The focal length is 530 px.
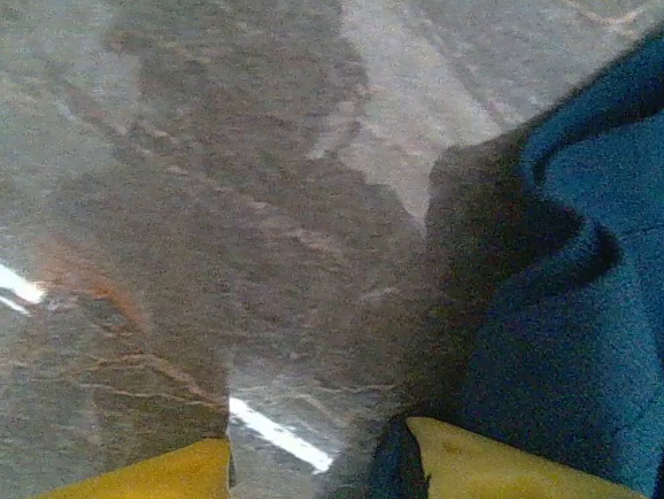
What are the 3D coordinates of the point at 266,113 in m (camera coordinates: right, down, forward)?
(-0.009, -0.018, 0.071)

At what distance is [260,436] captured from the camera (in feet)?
0.30

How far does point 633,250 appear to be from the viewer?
0.09m

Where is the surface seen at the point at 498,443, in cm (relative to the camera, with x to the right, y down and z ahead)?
(2.5, 2.9, 8.0)

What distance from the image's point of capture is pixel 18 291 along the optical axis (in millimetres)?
74

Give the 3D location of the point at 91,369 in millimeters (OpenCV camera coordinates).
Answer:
(-38, 19, 81)

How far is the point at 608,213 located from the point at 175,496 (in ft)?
0.25

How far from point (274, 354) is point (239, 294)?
1.2 cm

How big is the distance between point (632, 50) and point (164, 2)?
0.214ft

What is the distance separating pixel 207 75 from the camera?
0.07 metres

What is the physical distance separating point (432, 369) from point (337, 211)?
3.5 centimetres

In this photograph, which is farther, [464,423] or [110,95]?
[464,423]

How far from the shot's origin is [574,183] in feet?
0.26

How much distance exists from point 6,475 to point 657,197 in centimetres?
11.5

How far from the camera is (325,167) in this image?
7.5cm

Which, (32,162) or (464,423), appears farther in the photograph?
(464,423)

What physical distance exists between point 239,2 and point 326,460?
0.08 metres

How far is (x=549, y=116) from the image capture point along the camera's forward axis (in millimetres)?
78

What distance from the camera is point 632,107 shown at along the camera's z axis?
7.9 cm

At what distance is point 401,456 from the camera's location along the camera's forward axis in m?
0.09
